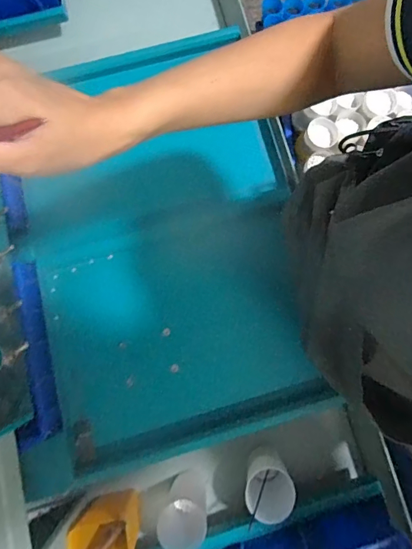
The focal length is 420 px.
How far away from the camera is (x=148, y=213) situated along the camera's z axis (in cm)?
66.5

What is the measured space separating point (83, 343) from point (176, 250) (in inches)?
7.53

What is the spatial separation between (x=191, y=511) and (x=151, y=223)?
39.3 centimetres

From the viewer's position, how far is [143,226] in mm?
672

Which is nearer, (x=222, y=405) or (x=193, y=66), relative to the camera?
(x=193, y=66)

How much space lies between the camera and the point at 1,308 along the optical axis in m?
0.441

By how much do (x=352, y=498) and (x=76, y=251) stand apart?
51.5 cm

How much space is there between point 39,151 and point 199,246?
430 millimetres

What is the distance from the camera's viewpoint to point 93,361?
0.685 m

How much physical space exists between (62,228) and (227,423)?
37.6 centimetres

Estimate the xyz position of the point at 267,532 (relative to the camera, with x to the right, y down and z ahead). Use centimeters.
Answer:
(8.4, 31.4, 64.3)

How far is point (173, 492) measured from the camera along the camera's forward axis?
2.367 feet

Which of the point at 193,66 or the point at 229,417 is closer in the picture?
the point at 193,66

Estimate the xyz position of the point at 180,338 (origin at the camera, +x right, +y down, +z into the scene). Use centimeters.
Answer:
(-3.5, 8.1, 68.7)

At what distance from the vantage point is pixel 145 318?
2.264ft

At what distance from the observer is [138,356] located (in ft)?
2.250

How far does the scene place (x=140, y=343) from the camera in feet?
2.253

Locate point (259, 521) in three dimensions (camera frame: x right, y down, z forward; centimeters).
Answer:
(7.3, 29.7, 63.4)

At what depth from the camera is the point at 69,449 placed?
0.679 meters

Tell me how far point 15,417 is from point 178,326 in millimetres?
286
